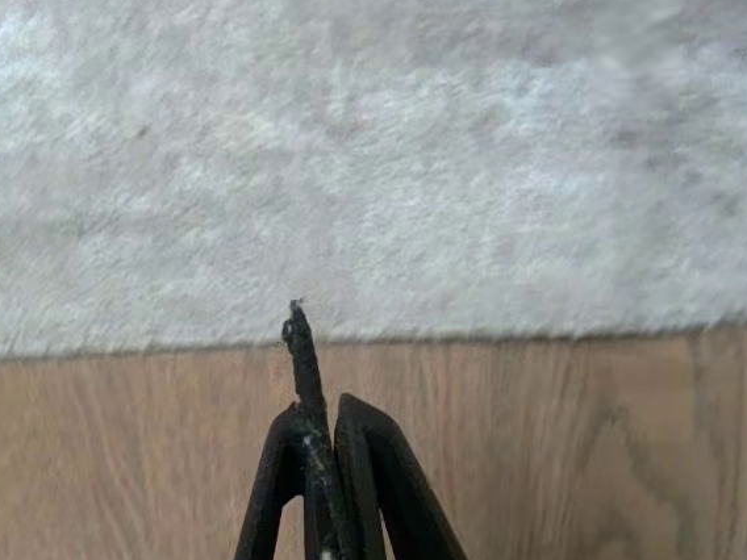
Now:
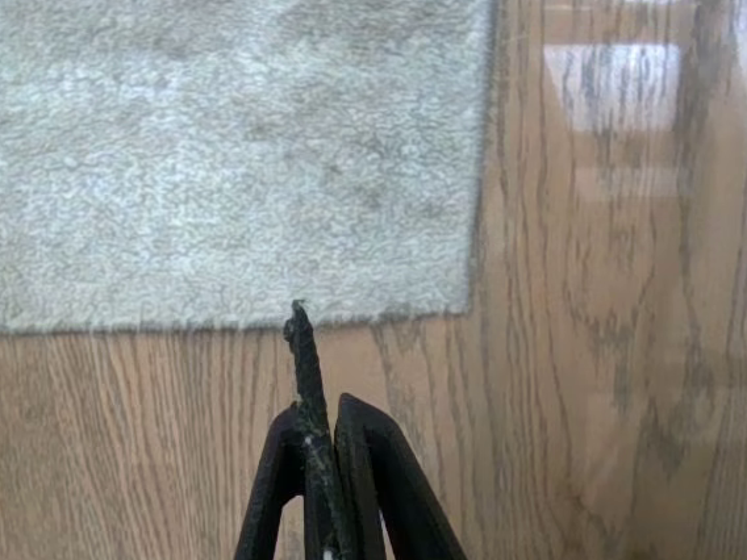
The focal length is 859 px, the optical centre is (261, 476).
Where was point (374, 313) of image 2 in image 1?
[710, 320]
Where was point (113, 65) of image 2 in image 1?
[475, 71]
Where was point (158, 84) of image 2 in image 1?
[519, 91]
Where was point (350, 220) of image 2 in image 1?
[704, 228]
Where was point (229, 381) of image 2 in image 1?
[538, 389]
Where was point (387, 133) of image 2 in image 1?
out of view
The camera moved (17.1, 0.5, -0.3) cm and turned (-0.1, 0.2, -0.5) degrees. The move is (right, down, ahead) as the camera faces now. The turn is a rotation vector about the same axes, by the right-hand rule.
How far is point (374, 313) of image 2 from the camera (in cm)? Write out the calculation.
Same point in image 1: (710, 320)
Lens distortion: small
Without the rotation = (710, 320) rotated by (0.1, -0.2, 0.5) degrees = (708, 323)
Shift in x = 708 - 374 = 334 px
Pixels from centre = 708 - 261 = 447 px
Depth = (focal length · move right - pixels from centre · move ahead) / shift = (859 · 17.1 - 447 · (-0.3)) / 334 = (14688.9 - (-134.1)) / 334 = 14823 / 334 = 44.4 cm
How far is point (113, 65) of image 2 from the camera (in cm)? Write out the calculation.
Same point in image 1: (475, 71)
Lens distortion: small
Without the rotation = (475, 71) rotated by (0.1, -0.2, 0.5) degrees = (476, 71)
Shift in x = 476 - 113 = 363 px
Pixels from centre = 476 - 261 = 215 px
Depth = (focal length · move right - pixels from centre · move ahead) / shift = (859 · 17.1 - 215 · (-0.3)) / 363 = (14688.9 - (-64.5)) / 363 = 14753.4 / 363 = 40.6 cm
